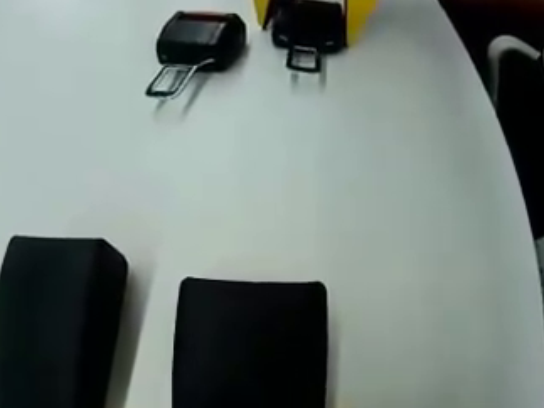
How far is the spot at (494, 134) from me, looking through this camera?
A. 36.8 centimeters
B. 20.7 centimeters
B.
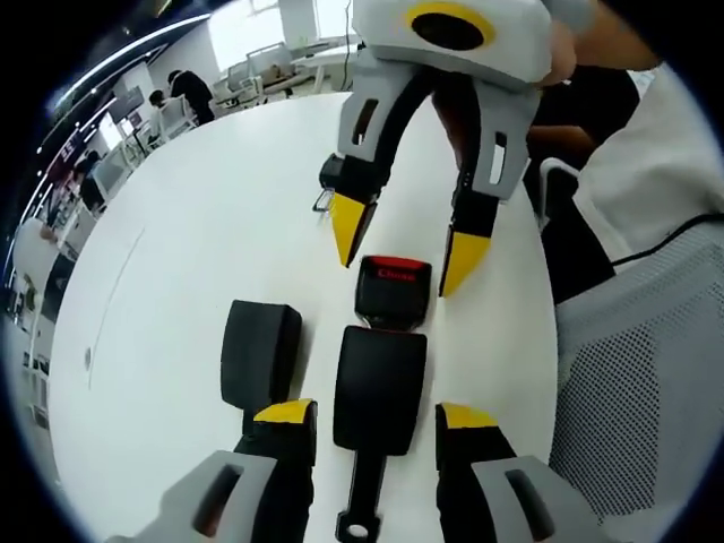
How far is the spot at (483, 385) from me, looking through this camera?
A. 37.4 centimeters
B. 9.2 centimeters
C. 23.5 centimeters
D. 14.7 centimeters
D.
